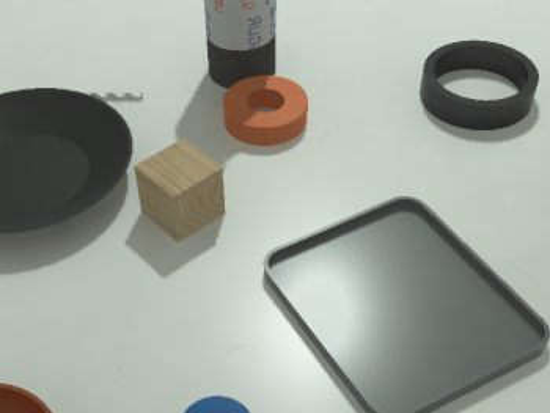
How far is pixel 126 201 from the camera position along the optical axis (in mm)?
652

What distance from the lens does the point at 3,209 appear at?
640 mm

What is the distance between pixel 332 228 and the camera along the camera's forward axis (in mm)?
617

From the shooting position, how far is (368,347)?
548mm

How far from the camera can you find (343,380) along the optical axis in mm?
531

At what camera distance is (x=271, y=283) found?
58.6cm

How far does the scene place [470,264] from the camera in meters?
0.601
